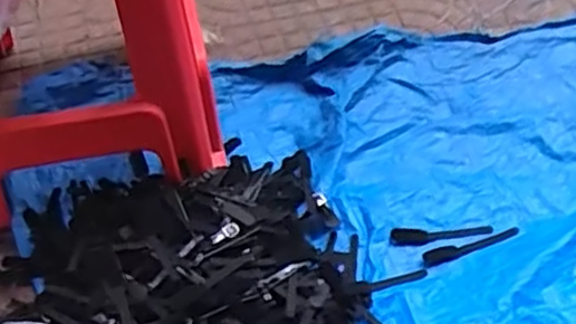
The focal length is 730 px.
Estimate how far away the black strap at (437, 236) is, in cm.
101.6
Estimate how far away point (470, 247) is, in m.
0.992
